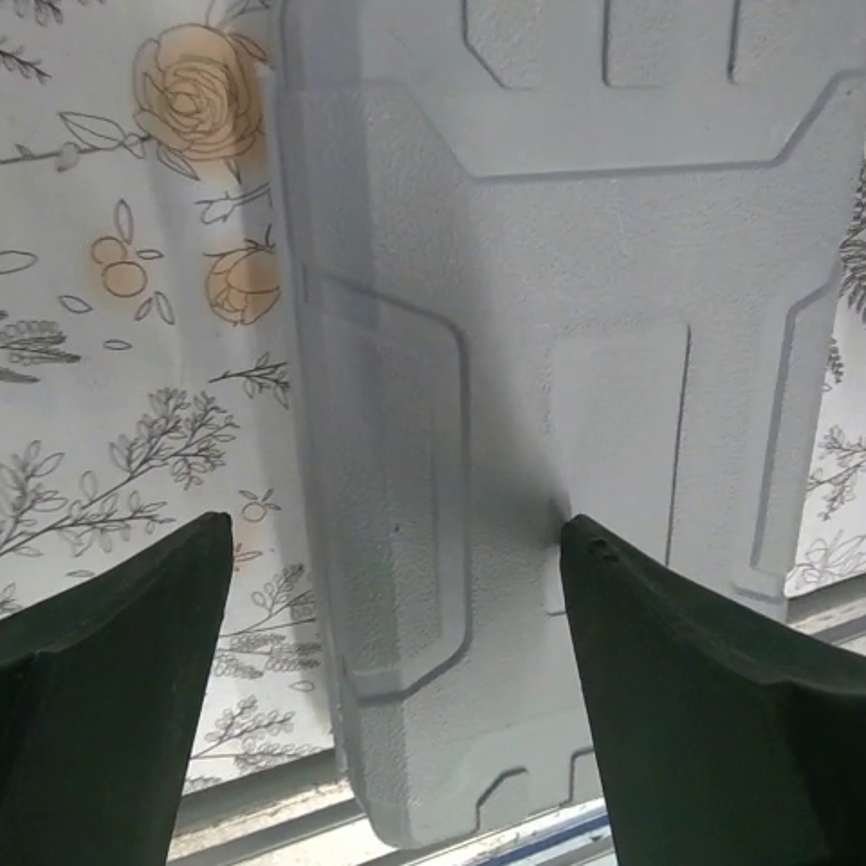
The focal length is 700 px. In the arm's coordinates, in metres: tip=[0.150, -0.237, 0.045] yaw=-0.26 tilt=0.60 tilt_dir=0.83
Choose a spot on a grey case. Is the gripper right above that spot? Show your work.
Grey case: pixel (569, 211)
Going straight down, the gripper lands at: (392, 529)
Offset right in the image: about 0.030 m
Offset up in the image: about 0.065 m
Image right, in the arm's axes = (cos(yaw), sin(yaw)) = (cos(-0.26), sin(-0.26)) = (0.966, -0.257)
Image up, in the arm's axes = (-sin(yaw), cos(yaw)) = (0.257, 0.966)
Move = offset right * image right + offset up * image up = 0.030 * (0.966, -0.257) + 0.065 * (0.257, 0.966) = (0.046, 0.055) m
Goal = tip + move = (0.150, -0.237) + (0.046, 0.055) = (0.196, -0.182) m
Distance to move = sqrt(0.046^2 + 0.055^2) = 0.072 m
Lined up (within 0.02 m)? 0.072 >= 0.02, so no
